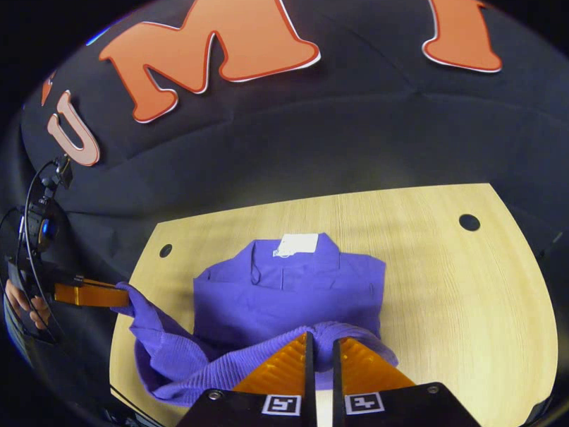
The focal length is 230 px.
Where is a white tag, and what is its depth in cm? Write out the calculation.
Location: (299, 243)
Endpoints: (279, 245), (316, 245)
Size in pixels = 316 - 279 = 37 px
True size ~ 8.4 cm
Distance = focal length * true size / size in pixels = 230 * 8.4 / 37 = 52.2 cm
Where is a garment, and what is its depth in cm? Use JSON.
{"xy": [271, 298], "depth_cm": 40.3}
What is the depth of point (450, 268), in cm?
38.5
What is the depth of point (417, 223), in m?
0.476
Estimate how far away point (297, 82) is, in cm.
26.2
